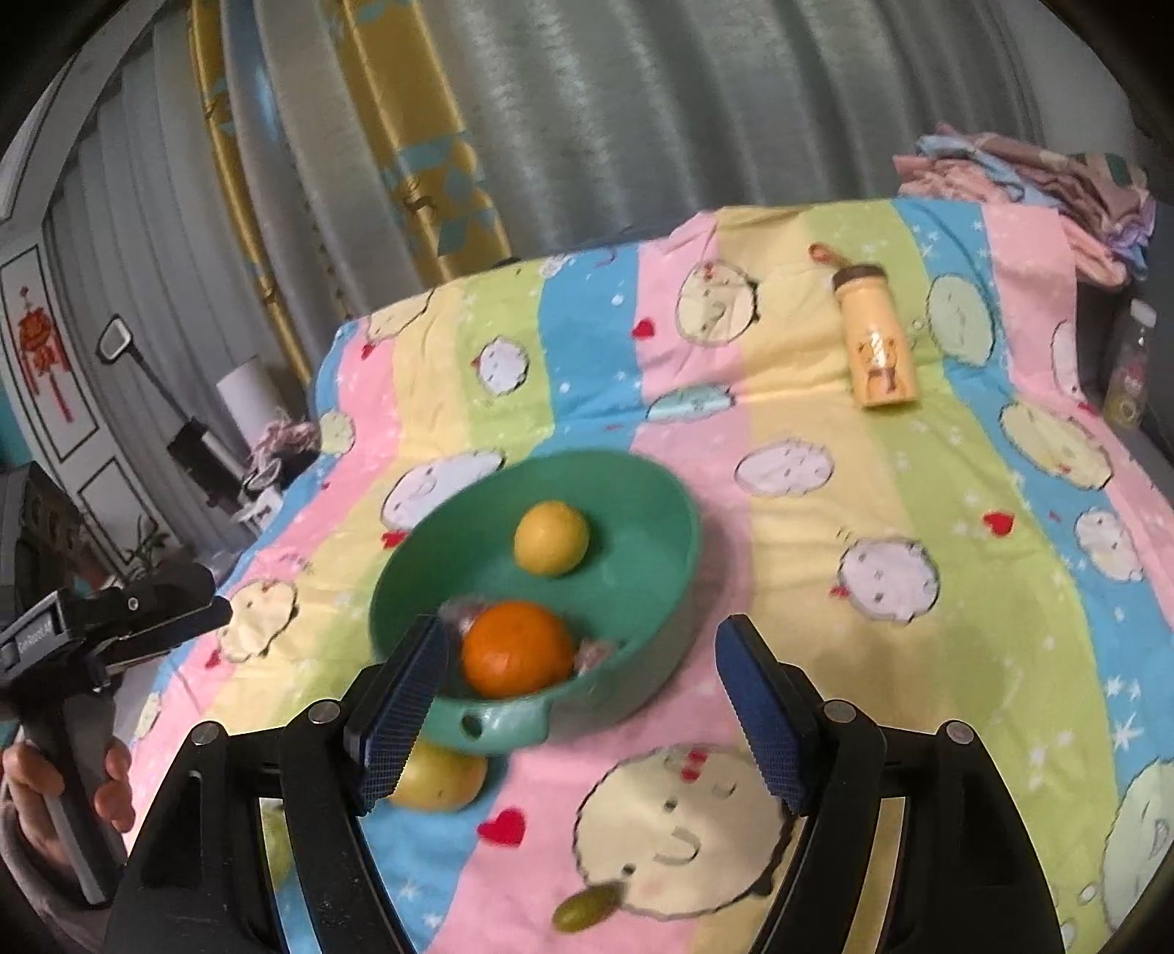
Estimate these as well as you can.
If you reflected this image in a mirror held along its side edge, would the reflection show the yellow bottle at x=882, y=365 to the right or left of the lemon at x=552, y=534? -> Left.
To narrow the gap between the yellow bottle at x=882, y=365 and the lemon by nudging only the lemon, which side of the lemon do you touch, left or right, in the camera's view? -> Left.
